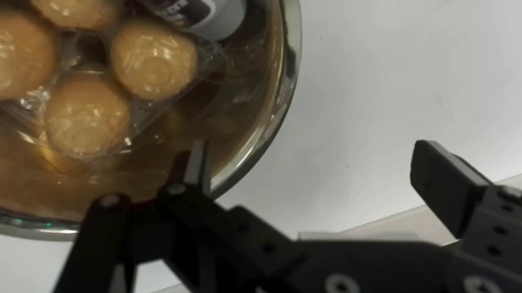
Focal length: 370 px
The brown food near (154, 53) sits 0.15 m from the camera.
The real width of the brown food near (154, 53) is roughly 0.04 m.
